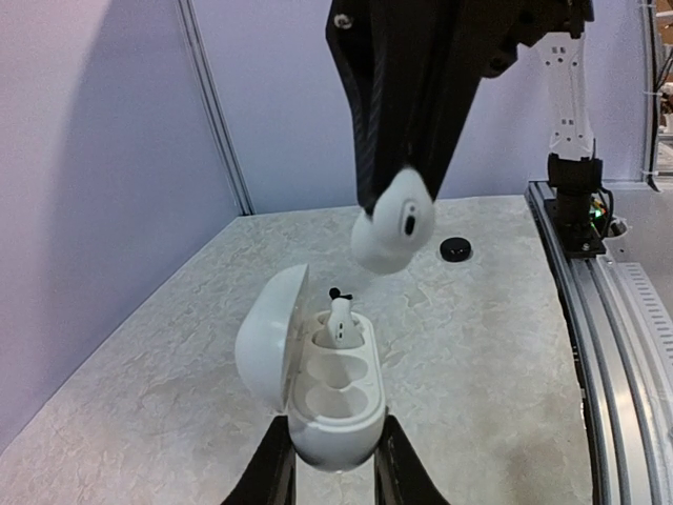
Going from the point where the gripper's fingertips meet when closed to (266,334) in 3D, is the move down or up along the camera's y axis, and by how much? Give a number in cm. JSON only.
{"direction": "up", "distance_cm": 3.3}

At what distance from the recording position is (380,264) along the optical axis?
0.074 meters

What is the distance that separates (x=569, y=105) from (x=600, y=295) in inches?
9.68

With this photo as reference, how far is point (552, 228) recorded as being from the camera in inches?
20.47

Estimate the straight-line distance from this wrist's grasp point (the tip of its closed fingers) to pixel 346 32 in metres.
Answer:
0.120

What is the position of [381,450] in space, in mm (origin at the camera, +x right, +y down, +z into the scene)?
(12, 51, 80)

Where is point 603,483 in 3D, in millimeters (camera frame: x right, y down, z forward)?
(217, 190, 187)

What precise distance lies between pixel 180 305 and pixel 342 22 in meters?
0.588

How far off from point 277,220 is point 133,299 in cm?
37.2

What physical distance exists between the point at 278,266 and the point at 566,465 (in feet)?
1.746

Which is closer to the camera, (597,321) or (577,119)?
(597,321)

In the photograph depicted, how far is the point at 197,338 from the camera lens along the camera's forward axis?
19.47 inches

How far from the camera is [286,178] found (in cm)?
90.4

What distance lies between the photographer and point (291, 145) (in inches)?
33.57

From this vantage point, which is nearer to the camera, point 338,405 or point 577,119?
point 338,405

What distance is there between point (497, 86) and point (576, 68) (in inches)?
12.95

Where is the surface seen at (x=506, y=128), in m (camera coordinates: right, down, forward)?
(0.362, -0.249, 0.665)

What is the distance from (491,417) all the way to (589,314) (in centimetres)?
19.0

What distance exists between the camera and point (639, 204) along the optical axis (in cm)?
51.3

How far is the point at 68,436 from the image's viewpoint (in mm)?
346

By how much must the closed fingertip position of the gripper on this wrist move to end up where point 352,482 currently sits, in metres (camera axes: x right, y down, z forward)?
(0.016, 0.149, 0.170)

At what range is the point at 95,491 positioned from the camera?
0.887 feet

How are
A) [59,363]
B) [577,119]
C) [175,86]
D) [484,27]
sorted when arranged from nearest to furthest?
[484,27]
[577,119]
[59,363]
[175,86]

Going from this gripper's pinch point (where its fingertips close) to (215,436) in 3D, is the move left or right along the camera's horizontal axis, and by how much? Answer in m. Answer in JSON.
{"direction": "left", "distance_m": 0.127}

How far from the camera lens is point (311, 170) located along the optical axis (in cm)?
86.9

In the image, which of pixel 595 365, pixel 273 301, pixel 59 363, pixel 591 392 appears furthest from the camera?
pixel 59 363
